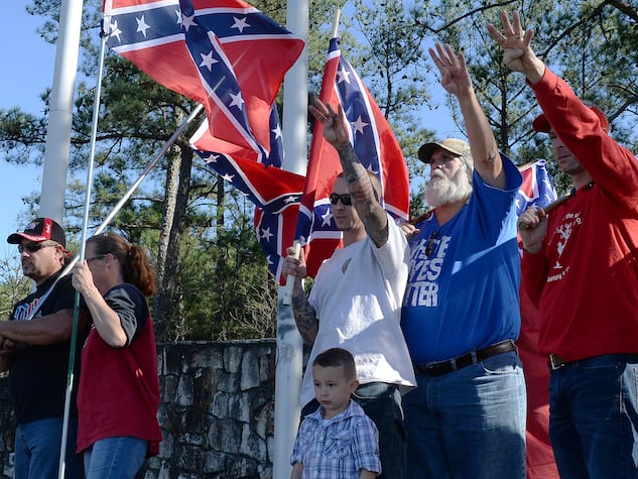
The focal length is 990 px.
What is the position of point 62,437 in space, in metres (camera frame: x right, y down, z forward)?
(-1.00, 0.76, 3.90)

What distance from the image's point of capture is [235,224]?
19579 mm

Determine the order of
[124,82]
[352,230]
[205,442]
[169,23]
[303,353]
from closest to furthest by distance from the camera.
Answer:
1. [352,230]
2. [169,23]
3. [303,353]
4. [205,442]
5. [124,82]

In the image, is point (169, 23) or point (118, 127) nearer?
point (169, 23)

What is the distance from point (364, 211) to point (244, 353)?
6.11 m

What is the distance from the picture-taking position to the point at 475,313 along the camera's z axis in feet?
11.9

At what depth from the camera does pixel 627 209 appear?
3442 mm

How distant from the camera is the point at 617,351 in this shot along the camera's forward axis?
10.7 feet

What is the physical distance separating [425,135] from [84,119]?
6.53 m

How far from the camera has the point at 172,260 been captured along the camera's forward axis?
746 inches

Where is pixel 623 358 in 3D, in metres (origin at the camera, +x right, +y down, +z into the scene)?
(0.99, 0.38, 3.28)

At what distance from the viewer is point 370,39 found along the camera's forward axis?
12200mm

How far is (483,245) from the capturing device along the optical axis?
371 cm

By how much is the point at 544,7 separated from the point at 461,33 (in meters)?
1.06

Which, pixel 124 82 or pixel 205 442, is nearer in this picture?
pixel 205 442

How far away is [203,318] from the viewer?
63.9 ft

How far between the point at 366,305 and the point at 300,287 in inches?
18.4

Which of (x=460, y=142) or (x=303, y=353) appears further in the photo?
(x=303, y=353)

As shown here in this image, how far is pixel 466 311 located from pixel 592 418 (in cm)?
60

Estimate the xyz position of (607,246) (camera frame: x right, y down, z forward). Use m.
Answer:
(0.98, 0.02, 3.42)

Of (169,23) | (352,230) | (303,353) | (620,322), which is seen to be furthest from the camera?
(303,353)

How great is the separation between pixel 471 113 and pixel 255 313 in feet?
46.5

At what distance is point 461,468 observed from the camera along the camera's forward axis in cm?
360
